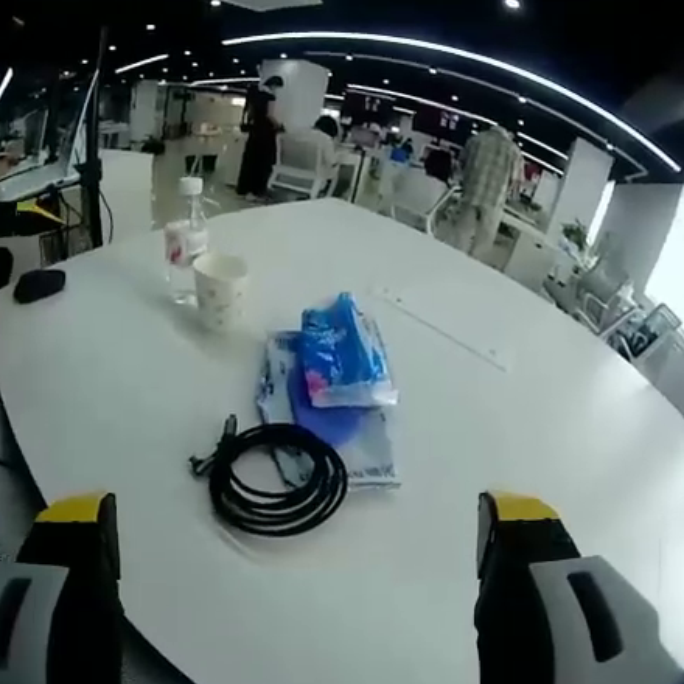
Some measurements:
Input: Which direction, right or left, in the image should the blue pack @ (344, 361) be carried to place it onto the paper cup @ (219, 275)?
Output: left
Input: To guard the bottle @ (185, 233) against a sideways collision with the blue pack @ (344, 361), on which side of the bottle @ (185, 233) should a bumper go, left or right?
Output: right
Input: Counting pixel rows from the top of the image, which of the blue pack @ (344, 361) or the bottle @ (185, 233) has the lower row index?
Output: the bottle
